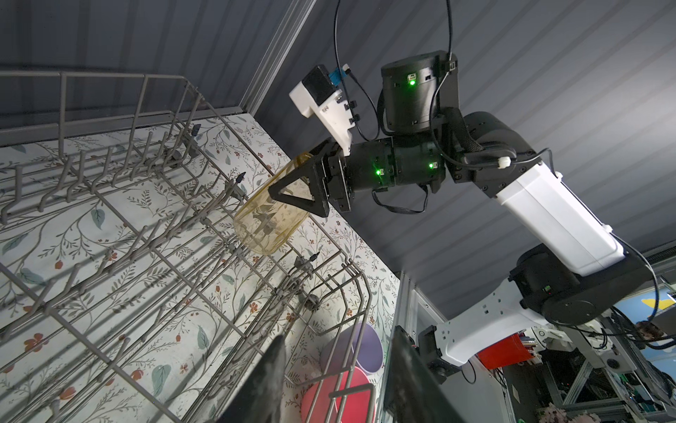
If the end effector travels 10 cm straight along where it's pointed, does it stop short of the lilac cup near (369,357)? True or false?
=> True.
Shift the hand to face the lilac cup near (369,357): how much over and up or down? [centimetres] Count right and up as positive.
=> (5.6, -31.4)
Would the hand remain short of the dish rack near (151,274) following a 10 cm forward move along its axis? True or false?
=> True.
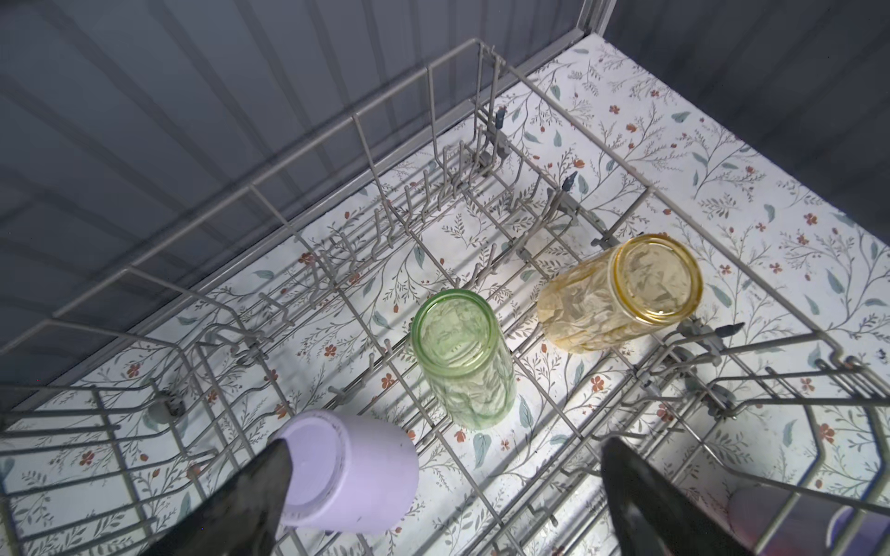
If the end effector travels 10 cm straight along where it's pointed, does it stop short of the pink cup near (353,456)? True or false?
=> False.
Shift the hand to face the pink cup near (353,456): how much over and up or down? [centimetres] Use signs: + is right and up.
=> (-5.7, -9.4)
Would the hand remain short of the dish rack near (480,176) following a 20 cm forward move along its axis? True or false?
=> True.
